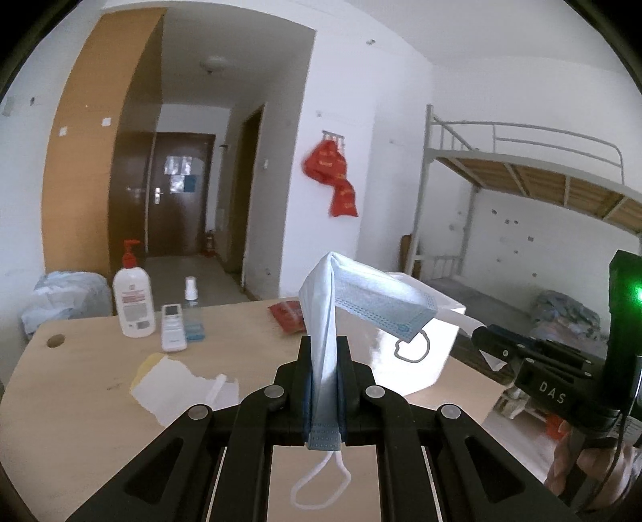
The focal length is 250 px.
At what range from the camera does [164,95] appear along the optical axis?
227.0 cm

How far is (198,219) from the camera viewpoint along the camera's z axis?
359.7cm

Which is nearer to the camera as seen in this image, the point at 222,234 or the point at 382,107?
the point at 382,107

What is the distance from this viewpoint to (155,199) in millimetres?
3068

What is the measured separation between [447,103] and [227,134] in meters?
3.215

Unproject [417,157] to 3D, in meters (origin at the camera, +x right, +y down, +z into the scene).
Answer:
(1.016, -1.304, 2.280)

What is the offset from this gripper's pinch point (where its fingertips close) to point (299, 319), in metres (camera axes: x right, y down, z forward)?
(-0.049, 0.051, 0.401)

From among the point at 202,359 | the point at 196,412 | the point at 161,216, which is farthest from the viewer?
the point at 161,216

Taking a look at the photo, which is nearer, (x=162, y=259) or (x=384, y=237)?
(x=384, y=237)

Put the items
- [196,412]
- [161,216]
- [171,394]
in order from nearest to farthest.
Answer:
[196,412] → [171,394] → [161,216]

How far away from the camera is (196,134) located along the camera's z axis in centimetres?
307.6

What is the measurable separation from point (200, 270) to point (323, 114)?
249.8cm

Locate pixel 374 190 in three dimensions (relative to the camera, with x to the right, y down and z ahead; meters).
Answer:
(0.465, -0.804, 2.096)

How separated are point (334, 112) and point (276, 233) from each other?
3.539ft

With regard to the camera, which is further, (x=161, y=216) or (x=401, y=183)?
(x=161, y=216)

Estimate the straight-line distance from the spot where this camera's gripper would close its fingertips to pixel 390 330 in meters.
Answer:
0.061

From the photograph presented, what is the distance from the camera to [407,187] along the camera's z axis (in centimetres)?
233.2

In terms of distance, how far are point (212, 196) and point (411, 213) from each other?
305.1 centimetres

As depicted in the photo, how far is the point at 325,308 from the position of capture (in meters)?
0.099

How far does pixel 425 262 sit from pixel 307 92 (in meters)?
1.991

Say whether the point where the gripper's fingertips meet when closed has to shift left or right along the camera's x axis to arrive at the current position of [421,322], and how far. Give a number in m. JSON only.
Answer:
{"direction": "right", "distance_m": 0.069}

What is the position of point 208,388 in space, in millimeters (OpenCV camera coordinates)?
(-173, 166, 320)

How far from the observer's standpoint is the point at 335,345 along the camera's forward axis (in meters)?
0.093

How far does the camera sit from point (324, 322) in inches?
3.78

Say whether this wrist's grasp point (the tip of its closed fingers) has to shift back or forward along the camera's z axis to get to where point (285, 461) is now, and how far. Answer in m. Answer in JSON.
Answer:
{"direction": "forward", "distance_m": 0.102}

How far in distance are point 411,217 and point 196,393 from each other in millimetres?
2608

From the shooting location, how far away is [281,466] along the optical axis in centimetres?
22.6
